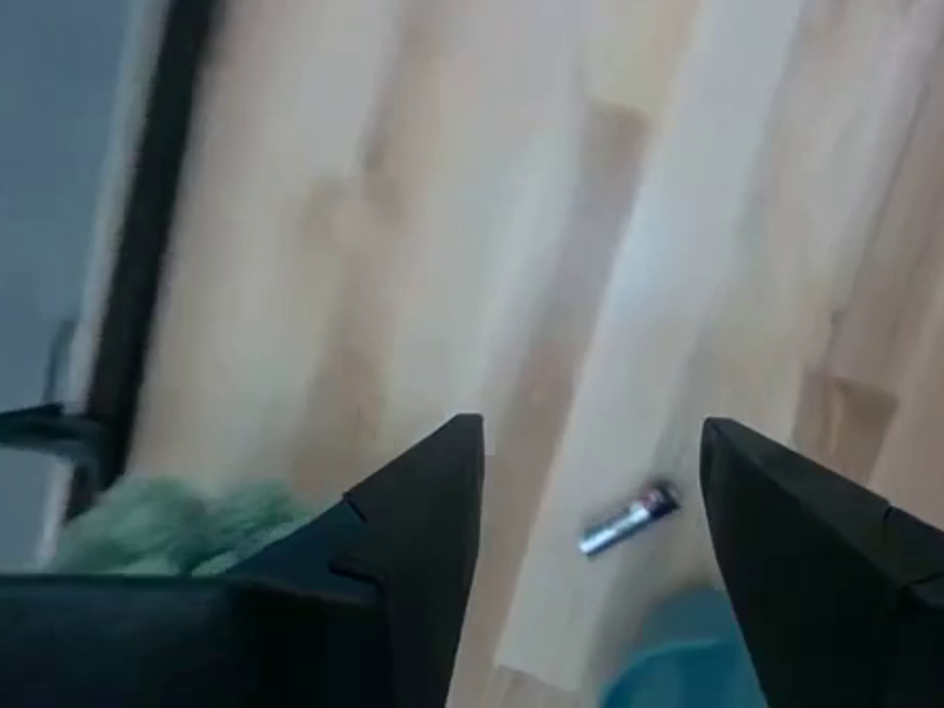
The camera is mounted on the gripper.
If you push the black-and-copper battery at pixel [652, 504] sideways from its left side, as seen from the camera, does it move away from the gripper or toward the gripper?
Away from the gripper.
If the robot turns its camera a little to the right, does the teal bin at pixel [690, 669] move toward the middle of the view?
Yes.
